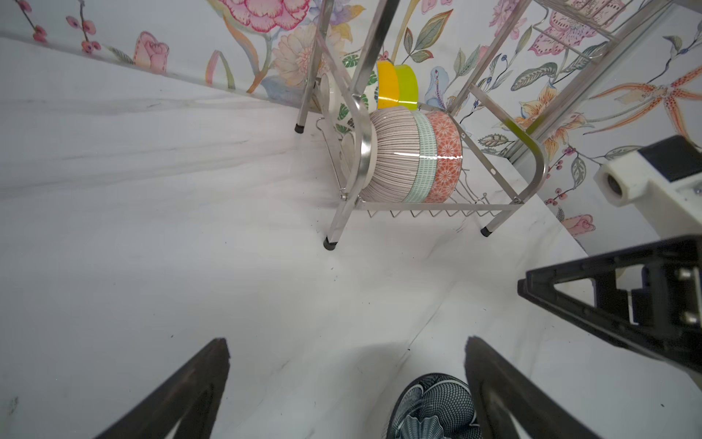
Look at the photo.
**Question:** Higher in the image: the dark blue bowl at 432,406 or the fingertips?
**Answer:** the fingertips

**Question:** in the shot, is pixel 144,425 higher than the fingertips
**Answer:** no

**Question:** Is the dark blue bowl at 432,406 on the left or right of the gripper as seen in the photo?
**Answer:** right

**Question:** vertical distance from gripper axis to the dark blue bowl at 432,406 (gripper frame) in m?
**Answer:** 0.149 m down

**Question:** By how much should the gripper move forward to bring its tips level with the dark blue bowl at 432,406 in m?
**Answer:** 0.060 m

